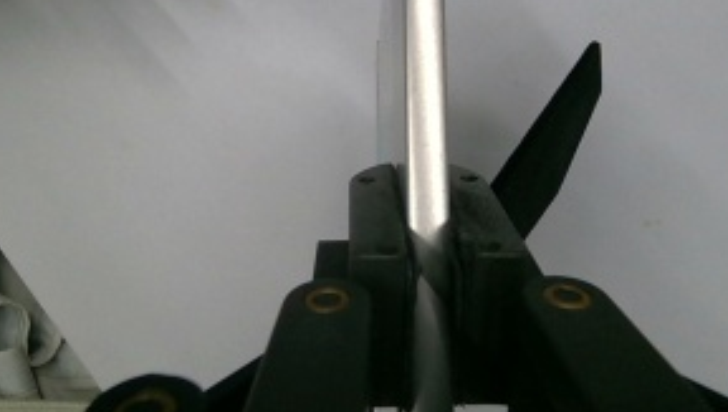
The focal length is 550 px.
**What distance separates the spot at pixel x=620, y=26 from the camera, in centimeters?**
About 27.5 centimeters.

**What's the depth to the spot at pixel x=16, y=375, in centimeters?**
About 31.1 centimeters.

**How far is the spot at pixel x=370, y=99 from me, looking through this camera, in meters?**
About 0.282 meters.

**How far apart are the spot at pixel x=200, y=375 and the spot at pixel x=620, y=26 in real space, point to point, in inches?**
About 10.8 inches.

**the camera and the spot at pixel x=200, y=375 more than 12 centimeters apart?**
Yes.

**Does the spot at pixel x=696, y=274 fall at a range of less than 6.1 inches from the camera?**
No.

